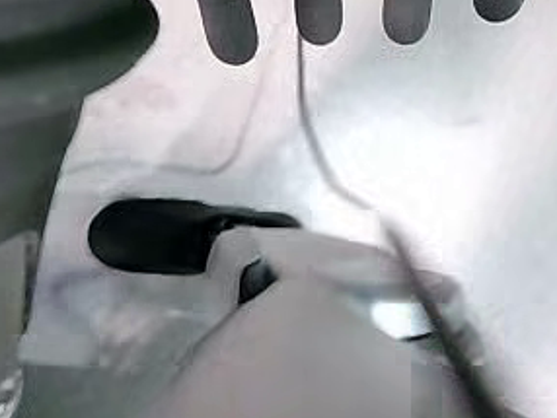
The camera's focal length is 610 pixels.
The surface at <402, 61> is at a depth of 60.8 centimeters.
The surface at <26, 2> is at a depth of 4.8 centimeters.
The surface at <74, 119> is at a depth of 6.7 centimeters.
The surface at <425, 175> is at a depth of 62.1 centimeters.
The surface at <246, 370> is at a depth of 24.6 centimeters.
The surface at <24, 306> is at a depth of 9.0 centimeters.
